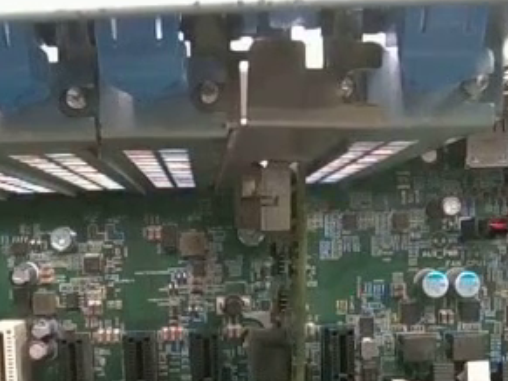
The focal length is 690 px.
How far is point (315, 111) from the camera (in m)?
0.11
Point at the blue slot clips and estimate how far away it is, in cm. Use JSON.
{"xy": [142, 51], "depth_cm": 9.3}
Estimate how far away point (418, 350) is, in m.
0.21
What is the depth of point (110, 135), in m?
0.11
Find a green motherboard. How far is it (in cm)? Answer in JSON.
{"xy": [158, 268], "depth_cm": 21.7}
